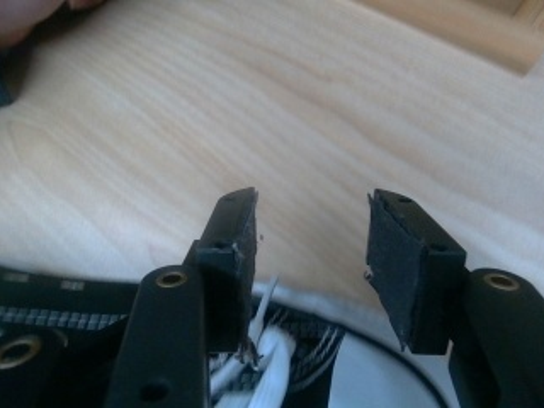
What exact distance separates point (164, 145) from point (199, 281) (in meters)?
0.147

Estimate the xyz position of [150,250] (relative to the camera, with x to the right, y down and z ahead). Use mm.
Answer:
(-62, 24, 188)

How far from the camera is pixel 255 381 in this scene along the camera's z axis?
0.460 ft

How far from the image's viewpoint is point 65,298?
176 mm

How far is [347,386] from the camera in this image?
0.489ft

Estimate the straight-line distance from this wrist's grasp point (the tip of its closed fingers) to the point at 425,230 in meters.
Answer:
0.039

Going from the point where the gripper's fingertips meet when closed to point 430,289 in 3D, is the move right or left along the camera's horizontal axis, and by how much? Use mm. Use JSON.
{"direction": "right", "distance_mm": 23}

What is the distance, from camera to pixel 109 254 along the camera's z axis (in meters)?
0.190

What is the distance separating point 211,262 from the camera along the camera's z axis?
0.256ft

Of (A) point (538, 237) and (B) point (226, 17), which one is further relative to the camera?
(B) point (226, 17)

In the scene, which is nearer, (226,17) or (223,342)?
(223,342)

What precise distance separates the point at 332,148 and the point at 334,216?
36 millimetres

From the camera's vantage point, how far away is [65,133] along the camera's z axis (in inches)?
8.56

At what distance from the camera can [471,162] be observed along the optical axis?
0.579 feet

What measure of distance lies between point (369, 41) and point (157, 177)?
0.456 ft

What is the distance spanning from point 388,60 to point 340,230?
9.8 cm

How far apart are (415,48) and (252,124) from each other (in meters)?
0.098

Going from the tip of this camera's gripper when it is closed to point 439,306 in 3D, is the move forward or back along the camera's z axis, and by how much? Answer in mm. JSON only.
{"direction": "back", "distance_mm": 36}

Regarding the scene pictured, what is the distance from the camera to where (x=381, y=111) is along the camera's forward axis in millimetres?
191

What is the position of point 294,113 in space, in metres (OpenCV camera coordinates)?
(0.012, -0.049, 0.198)

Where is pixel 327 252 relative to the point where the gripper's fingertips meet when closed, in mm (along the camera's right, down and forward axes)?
(16, 14, 62)

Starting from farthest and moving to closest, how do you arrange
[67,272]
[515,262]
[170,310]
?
[67,272], [515,262], [170,310]

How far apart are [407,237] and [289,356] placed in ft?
0.297

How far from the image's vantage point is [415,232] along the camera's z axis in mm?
81

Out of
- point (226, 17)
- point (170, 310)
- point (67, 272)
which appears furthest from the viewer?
point (226, 17)

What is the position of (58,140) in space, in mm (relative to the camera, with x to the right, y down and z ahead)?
(-125, -37, 216)

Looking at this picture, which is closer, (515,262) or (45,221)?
(515,262)
